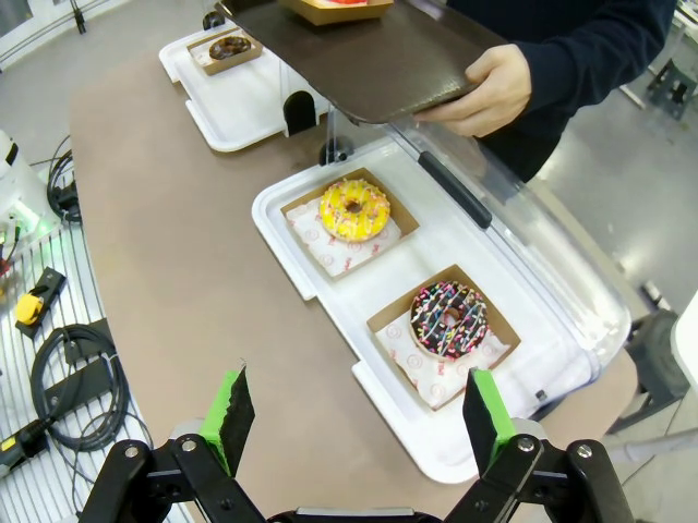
**Question:** Distance of point column 334, row 448 from the lens?
[a] 0.413 m
[b] 0.283 m
[c] 0.601 m
[d] 0.194 m
**Answer:** a

**Question:** Could you estimate how far point column 164, row 422 is from the camera?
[a] 0.103 m
[b] 0.418 m
[c] 0.208 m
**Answer:** b

**Question:** How far does point column 680, row 331 sit from point column 334, row 448?
[a] 0.296 m
[b] 0.149 m
[c] 0.586 m
**Answer:** c

**Question:** From this vantage point, how far off is point column 614, row 117?
[a] 2.156 m
[b] 1.180 m
[c] 3.939 m
[d] 7.195 m
**Answer:** a

